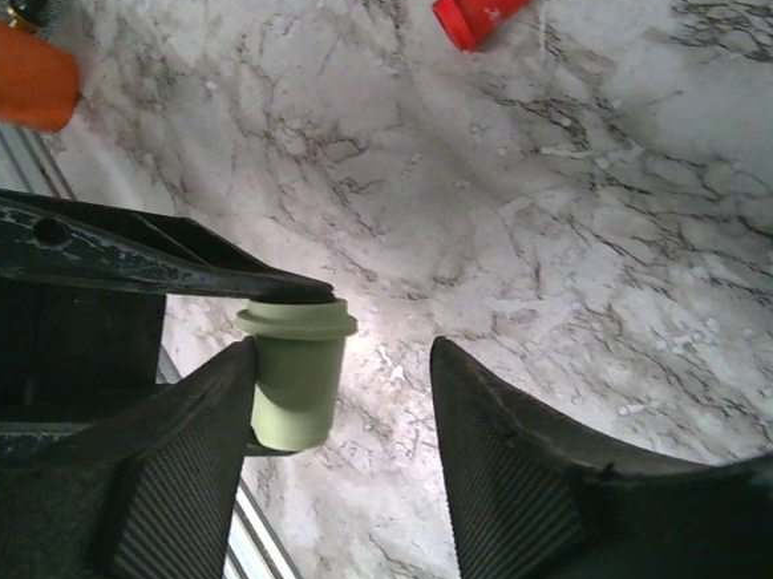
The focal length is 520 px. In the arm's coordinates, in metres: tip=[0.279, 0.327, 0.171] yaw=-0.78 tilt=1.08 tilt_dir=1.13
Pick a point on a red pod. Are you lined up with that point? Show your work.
Red pod: at (470, 9)
Spot straight below the gripper: (331, 354)
Offset right in the image: about 0.006 m
Offset up in the image: about 0.170 m
Image right, in the arm's axes = (cos(yaw), sin(yaw)) = (cos(-0.78), sin(-0.78)) = (0.711, -0.703)
Image up, in the arm's axes = (-sin(yaw), cos(yaw)) = (0.703, 0.711)
Move = offset right * image right + offset up * image up = 0.006 * (0.711, -0.703) + 0.170 * (0.703, 0.711) = (0.124, 0.117) m
Goal = tip + move = (0.279, 0.327) + (0.124, 0.117) = (0.403, 0.444) m
Length of the move = sqrt(0.124^2 + 0.117^2) = 0.170 m
Lined up (within 0.02 m)? 0.170 >= 0.02, so no
